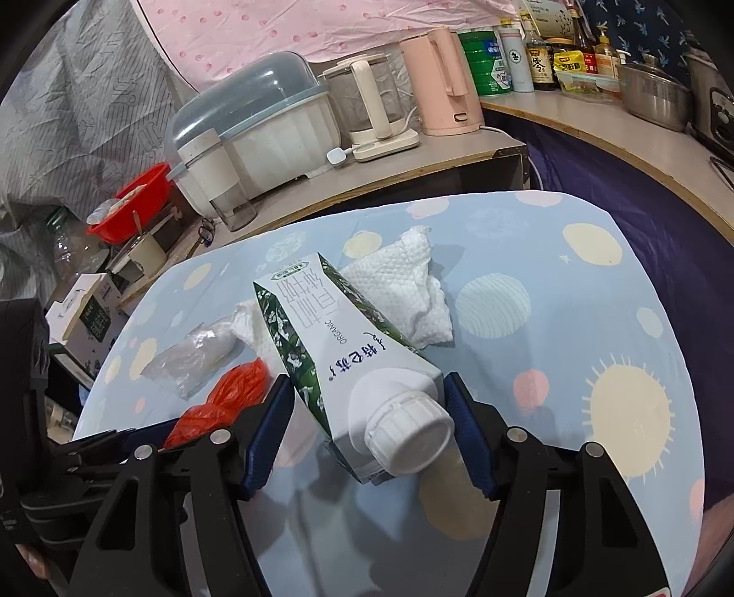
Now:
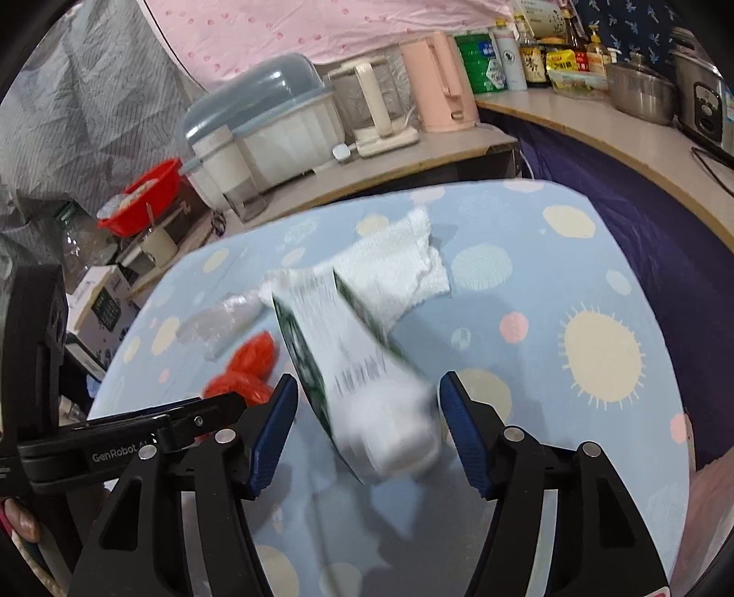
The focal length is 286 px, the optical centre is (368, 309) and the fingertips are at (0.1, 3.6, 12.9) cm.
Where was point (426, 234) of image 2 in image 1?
[425, 261]
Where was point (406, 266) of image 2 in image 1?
[400, 303]
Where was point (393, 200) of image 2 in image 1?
[389, 213]
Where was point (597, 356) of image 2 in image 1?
[624, 421]
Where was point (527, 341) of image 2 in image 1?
[546, 405]
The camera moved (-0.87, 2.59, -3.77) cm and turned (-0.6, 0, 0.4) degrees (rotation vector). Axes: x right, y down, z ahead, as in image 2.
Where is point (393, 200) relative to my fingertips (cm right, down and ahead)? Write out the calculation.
In image 1: (389, 213)
Lens distortion: too large to triangulate
Estimated depth: about 30.4 cm
Right of the camera: about 2.8 cm
Down from the camera: about -12.2 cm
Offset = (right, down, depth) - fingertips = (2.8, -12.2, 30.4) - (0.1, 3.6, 12.9) = (2.7, -15.8, 17.5) cm
Would closing now pinch that exact spot? no
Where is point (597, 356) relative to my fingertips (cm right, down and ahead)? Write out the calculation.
In image 1: (624, 421)
Lens distortion: too large to triangulate
Estimated depth: about 12.8 cm
Right of the camera: about 13.6 cm
Down from the camera: about 2.8 cm
Offset = (right, down, depth) - fingertips = (13.6, 2.8, 12.8) - (0.1, 3.6, 12.9) = (13.5, -0.8, -0.1) cm
Would closing now pinch that exact spot? no
